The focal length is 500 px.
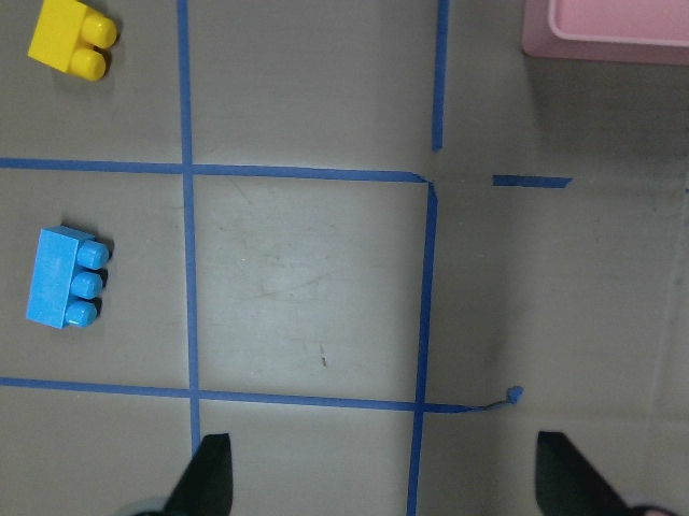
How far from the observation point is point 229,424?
1.766 feet

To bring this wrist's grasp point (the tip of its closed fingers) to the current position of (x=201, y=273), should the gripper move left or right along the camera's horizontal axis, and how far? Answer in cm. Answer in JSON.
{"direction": "left", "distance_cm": 16.0}

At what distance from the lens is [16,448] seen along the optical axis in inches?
21.92

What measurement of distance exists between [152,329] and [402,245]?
27.4cm

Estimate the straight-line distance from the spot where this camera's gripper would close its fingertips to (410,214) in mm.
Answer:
345

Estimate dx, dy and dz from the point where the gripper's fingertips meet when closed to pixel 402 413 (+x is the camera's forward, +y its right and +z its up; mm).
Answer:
(366, 45, -104)

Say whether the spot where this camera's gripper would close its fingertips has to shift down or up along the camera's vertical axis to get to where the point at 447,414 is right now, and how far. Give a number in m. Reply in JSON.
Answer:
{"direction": "down", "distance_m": 0.105}

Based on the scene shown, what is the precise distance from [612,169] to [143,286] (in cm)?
47.4

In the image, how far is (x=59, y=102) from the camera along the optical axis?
18.92 inches

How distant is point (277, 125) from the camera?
0.48m

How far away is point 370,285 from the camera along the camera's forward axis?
50.1 cm

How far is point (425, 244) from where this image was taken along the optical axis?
49.1 centimetres

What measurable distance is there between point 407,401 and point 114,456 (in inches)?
12.98

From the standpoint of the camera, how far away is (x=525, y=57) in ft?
1.49

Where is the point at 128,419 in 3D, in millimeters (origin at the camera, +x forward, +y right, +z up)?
(543, -238, -174)

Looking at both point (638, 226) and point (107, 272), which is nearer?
point (638, 226)

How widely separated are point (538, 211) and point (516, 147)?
65mm

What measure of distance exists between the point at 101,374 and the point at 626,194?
56.3 cm

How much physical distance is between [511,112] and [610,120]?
9.1 centimetres

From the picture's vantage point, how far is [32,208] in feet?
1.65

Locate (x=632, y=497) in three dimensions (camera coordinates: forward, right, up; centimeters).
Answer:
(53.3, 30.6, -25.5)

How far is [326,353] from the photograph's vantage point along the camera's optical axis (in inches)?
20.36

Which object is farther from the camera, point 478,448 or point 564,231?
point 478,448

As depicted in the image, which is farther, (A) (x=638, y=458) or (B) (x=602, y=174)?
(A) (x=638, y=458)

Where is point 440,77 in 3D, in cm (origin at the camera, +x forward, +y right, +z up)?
(46.1, 8.6, 16.8)
